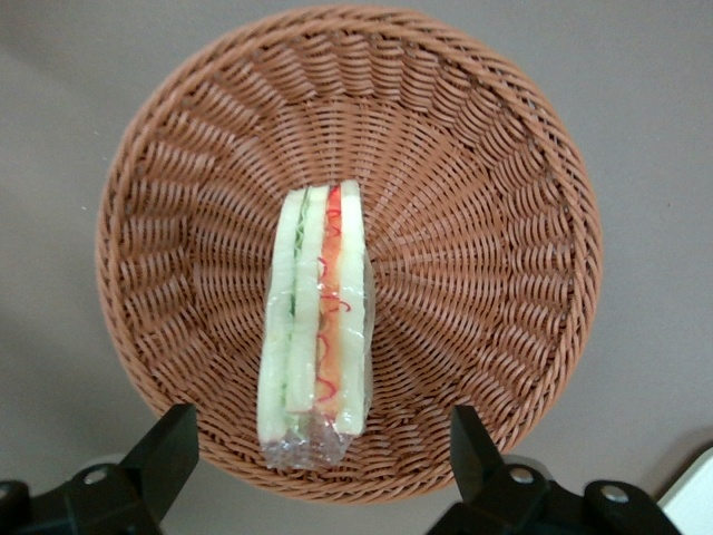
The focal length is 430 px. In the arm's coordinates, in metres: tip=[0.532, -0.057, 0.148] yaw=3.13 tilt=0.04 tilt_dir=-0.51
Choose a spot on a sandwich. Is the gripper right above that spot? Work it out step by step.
Sandwich: pixel (316, 323)
Going straight down, the gripper lands at: (334, 380)
Offset right in the image: about -0.009 m
Offset up in the image: about 0.022 m
Image right, in the arm's axes = (cos(yaw), sin(yaw)) = (cos(3.13), sin(3.13)) = (-1.000, 0.012)
Image up, in the arm's axes = (-sin(yaw), cos(yaw)) = (-0.012, -1.000)
Move = offset right * image right + offset up * image up = -0.009 * (-1.000, 0.012) + 0.022 * (-0.012, -1.000) = (0.009, -0.022) m
New position = tip + move = (0.532, -0.057) + (0.009, -0.022) = (0.541, -0.079) m
Distance to move = sqrt(0.009^2 + (-0.022)^2) = 0.024 m
Lined up (within 0.02 m)? 0.024 >= 0.02, so no
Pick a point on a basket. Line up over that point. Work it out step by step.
Basket: pixel (480, 223)
Going straight down, the gripper lands at: (334, 380)
Offset right in the image: about 0.087 m
Offset up in the image: about 0.066 m
Image right, in the arm's axes = (cos(yaw), sin(yaw)) = (cos(3.13), sin(3.13)) = (-1.000, 0.012)
Image up, in the arm's axes = (-sin(yaw), cos(yaw)) = (-0.012, -1.000)
Move = offset right * image right + offset up * image up = 0.087 * (-1.000, 0.012) + 0.066 * (-0.012, -1.000) = (-0.088, -0.065) m
New position = tip + move = (0.532, -0.057) + (-0.088, -0.065) = (0.444, -0.122) m
Distance to move = sqrt((-0.088)^2 + (-0.065)^2) = 0.109 m
Already lined up (within 0.02 m)? 0.109 >= 0.02, so no
